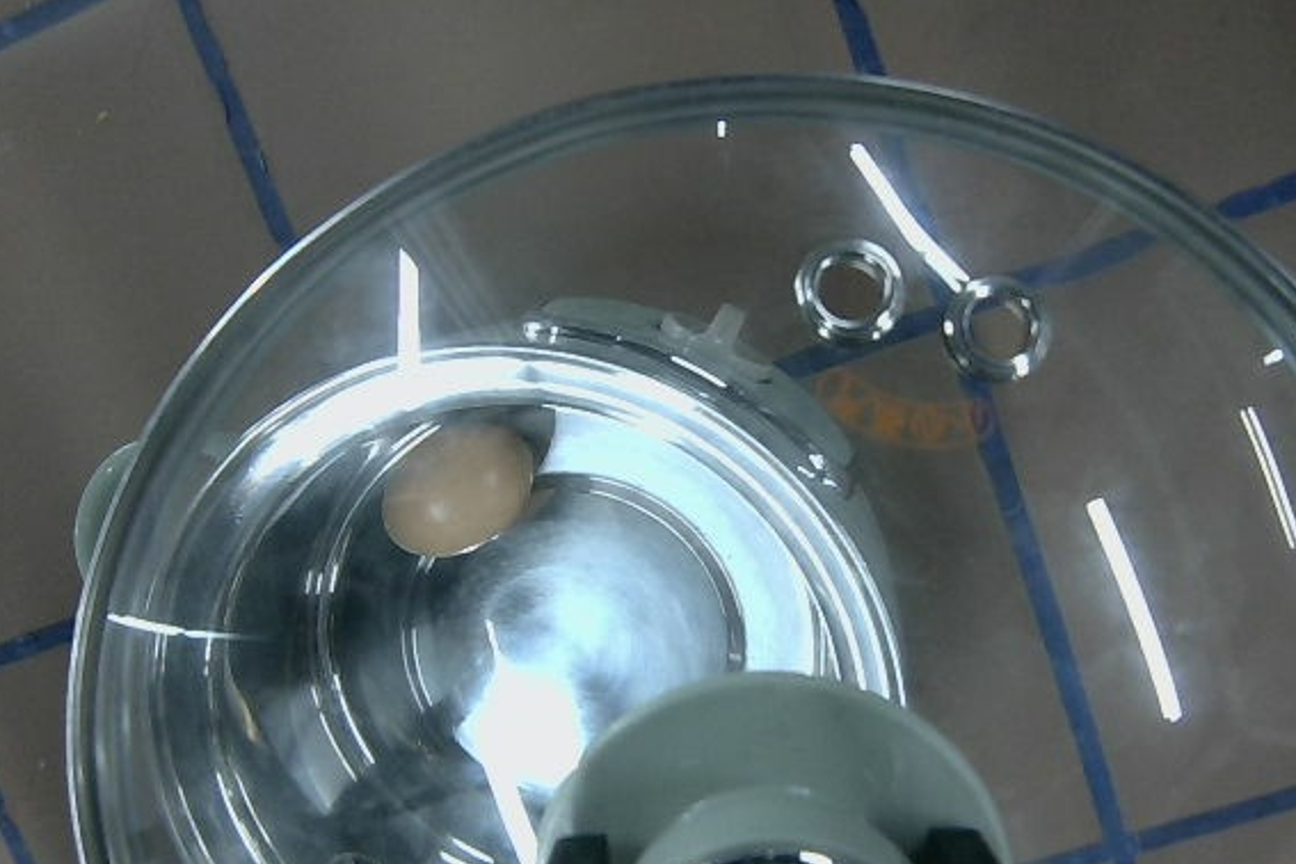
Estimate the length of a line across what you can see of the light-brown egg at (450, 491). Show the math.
Actual size ≈ 5.0 cm
Endpoints: (385, 491), (529, 491)
Size in pixels = 529 − 385 = 144 px
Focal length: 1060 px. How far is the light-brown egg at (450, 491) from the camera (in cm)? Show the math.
Depth = focal length × actual size ÷ size in pixels = 1060 × 5.0 ÷ 144 = 36.8 cm
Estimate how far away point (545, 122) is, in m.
0.19
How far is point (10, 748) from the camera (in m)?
0.49
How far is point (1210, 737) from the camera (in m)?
0.43
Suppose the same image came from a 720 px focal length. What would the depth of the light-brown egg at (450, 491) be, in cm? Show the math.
Depth = focal length × actual size ÷ size in pixels = 720 × 5.0 ÷ 144 = 25.0 cm
